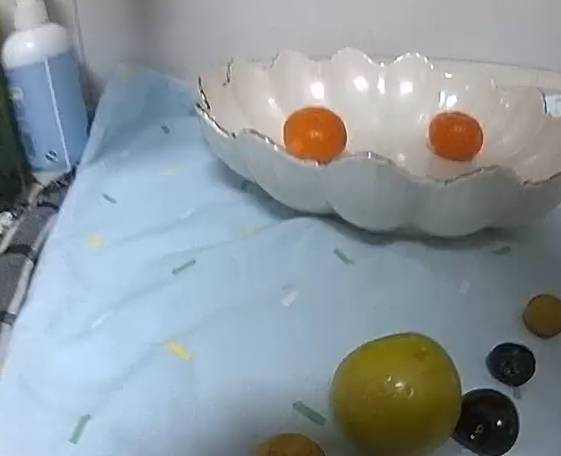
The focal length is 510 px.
Input: Does the spot at pixel (412, 189) or the spot at pixel (498, 416) sit farther from the camera?
Output: the spot at pixel (412, 189)
Input: Which is nearer to us in this shot, the spot at pixel (103, 232) or the spot at pixel (370, 91)?
Output: the spot at pixel (103, 232)
Input: Quick sanity check: the spot at pixel (535, 166) more than 500 mm out from the camera? Reply YES or NO.
Output: NO
Input: Under 920 mm from the camera, the spot at pixel (373, 23)? Reply YES or NO.
Output: YES
Input: Depth of the spot at pixel (25, 6) from the viewer?
Output: 326 mm
